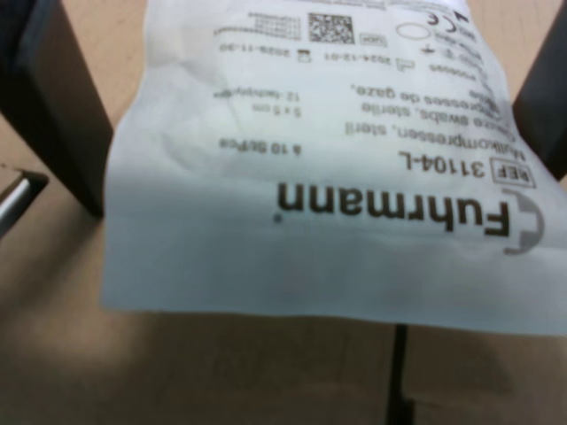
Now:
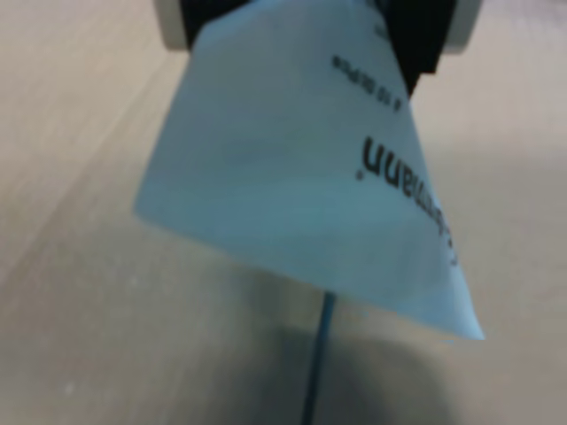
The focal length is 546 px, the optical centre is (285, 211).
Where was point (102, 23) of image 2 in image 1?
out of view
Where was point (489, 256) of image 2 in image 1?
out of view
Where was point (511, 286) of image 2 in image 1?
out of view
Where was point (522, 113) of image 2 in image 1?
out of view
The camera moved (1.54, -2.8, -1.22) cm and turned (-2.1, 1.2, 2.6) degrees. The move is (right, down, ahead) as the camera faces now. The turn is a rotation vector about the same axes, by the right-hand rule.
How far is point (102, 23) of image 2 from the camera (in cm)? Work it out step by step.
In image 1: out of view, so can't triangulate
Estimated depth ~ 22.5 cm
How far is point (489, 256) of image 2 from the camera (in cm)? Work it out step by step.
In image 1: out of view, so can't triangulate
Estimated depth ~ 14.5 cm
